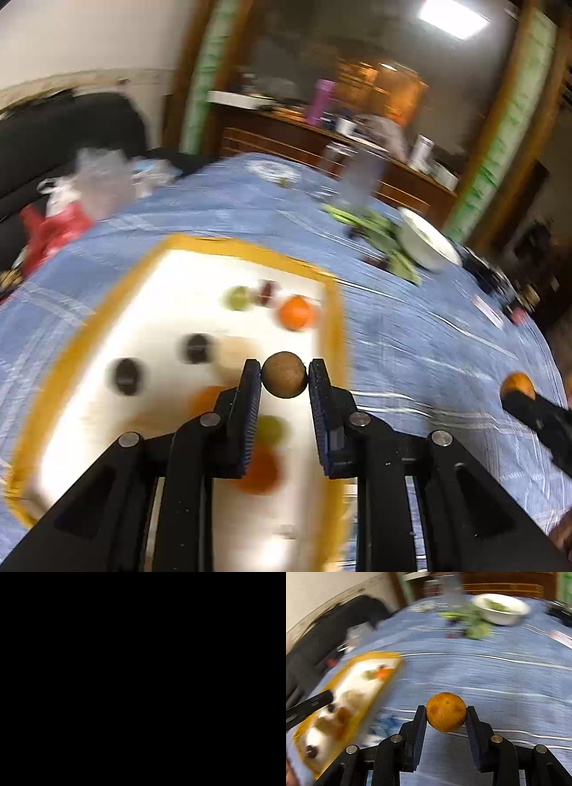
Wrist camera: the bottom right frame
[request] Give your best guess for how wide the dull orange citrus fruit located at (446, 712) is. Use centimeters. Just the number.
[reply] 3.0
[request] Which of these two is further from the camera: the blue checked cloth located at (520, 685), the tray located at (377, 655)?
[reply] tray
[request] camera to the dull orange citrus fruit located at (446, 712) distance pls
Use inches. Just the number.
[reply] 4.1
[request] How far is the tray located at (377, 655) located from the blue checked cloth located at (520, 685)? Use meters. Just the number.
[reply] 0.315
